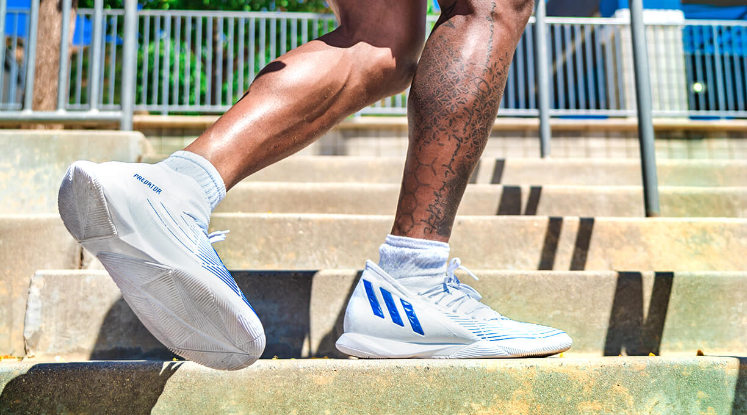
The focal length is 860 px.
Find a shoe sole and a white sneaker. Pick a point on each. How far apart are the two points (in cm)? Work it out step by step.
Shoe sole: pixel (443, 351), depth: about 109.8 cm
White sneaker: pixel (434, 323), depth: about 108.8 cm
Difference in the image plane: about 3.8 cm
Depth difference = 109.8 - 108.8 = 1.0 cm
Distance = sqrt(difference in the image plane^2 + depth difference^2) = sqrt(3.8^2 + 1.0^2) = 3.9 cm
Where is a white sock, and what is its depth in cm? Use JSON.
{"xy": [413, 258], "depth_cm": 110.6}
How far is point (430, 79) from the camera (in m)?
1.142
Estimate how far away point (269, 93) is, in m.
1.137
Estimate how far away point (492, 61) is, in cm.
114.3
